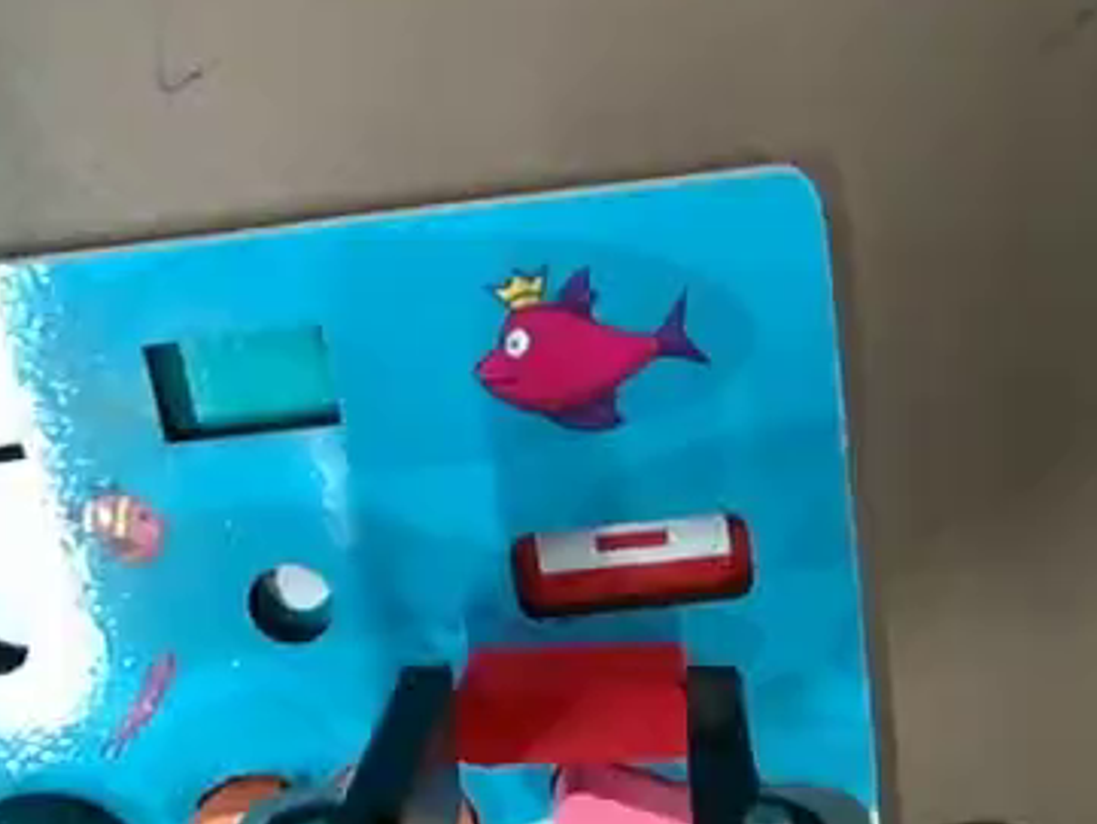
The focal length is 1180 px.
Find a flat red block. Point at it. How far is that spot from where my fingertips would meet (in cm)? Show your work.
Where the fingertips would meet: at (577, 719), depth ~ 15.6 cm
Flat red block: at (569, 703), depth ~ 15.5 cm
Forward = object depth - fingertip depth = 15.5 - 15.6 = -0.1 cm
Right of the fingertips ~ -0.1 cm
Down from the fingertips ~ -0.2 cm
Straight-line distance = sqrt(forward**2 + right**2 + down**2) = sqrt((-0.1)**2 + (-0.1)**2 + (-0.2)**2) = 0.2 cm
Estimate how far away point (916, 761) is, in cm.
17.8
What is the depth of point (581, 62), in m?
0.154
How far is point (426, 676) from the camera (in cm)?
14.3
